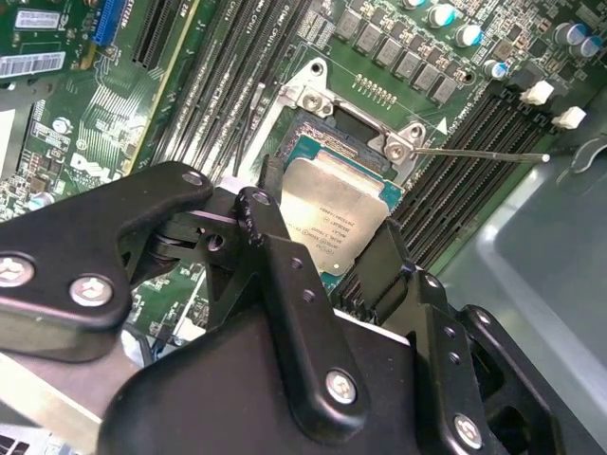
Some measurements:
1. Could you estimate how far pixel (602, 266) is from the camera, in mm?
Estimated at 142 millimeters.
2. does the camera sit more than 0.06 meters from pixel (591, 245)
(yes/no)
yes
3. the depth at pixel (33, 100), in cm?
I'd say 14 centimeters.
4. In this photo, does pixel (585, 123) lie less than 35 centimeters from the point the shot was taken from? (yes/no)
yes
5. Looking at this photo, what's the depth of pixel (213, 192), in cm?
Depth: 11 centimeters.
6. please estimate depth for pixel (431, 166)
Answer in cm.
Pixel (431, 166) sits about 19 centimeters away.
